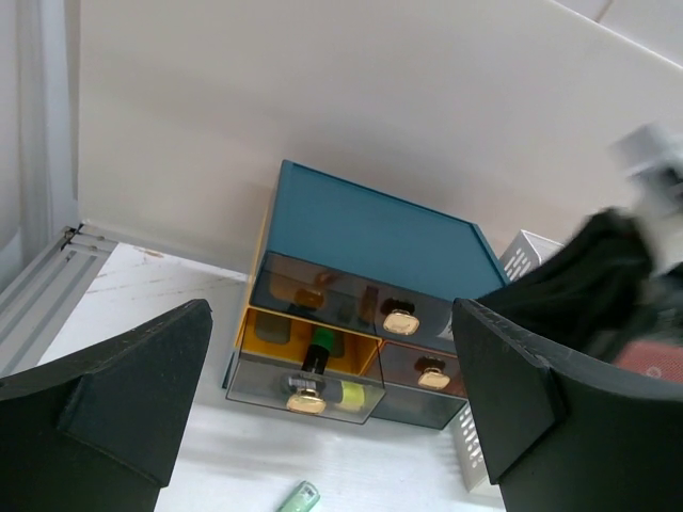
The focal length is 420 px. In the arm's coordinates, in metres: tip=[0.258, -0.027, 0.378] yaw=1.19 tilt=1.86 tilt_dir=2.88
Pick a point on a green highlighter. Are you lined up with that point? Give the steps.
Green highlighter: pixel (304, 496)
Going straight down, the gripper lands: below the picture
Error right in the picture: about 0.097 m
Error up in the picture: about 0.124 m
Picture right, in the arm's axes = (cos(yaw), sin(yaw)) = (cos(1.19), sin(1.19)) = (0.372, 0.928)
Picture up, in the arm's axes = (-sin(yaw), cos(yaw)) = (-0.928, 0.372)
Move = error right * picture right + error up * picture up = 0.097 * (0.372, 0.928) + 0.124 * (-0.928, 0.372) = (-0.079, 0.136) m
Goal = tip + move = (0.258, -0.027) + (-0.079, 0.136) = (0.179, 0.109) m
Distance to move = sqrt((-0.079)^2 + 0.136^2) = 0.157 m
Lined up (within 0.02 m)? 0.157 >= 0.02, so no
